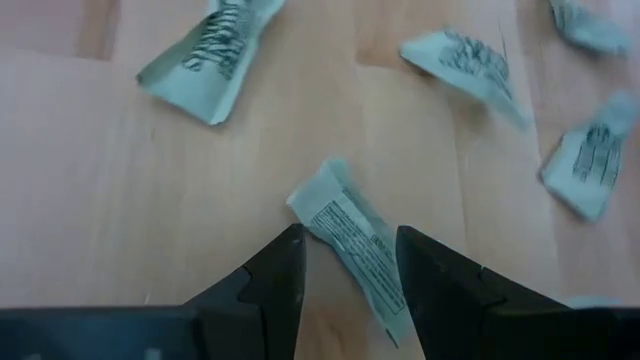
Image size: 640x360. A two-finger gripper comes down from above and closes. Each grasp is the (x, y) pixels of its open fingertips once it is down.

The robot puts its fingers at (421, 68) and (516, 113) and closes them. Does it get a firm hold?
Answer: No

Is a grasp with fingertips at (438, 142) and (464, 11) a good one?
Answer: Yes

